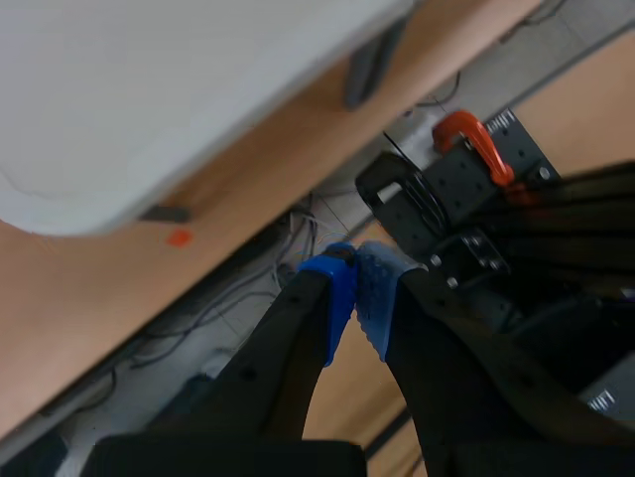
**Which is farther out, the orange clamp at column 466, row 134 or the surface at column 310, row 199? Answer in JSON.**
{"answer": "surface at column 310, row 199"}

**Which is farther out, the surface at column 517, row 227 or the surface at column 499, row 380? Answer in JSON.**
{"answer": "surface at column 517, row 227"}

**Which is farther out, the surface at column 144, row 122 or the surface at column 287, row 235? Answer in JSON.**
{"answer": "surface at column 287, row 235"}

**Which is farther out, the surface at column 258, row 415 or the surface at column 488, row 83? Answer in JSON.**
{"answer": "surface at column 488, row 83"}

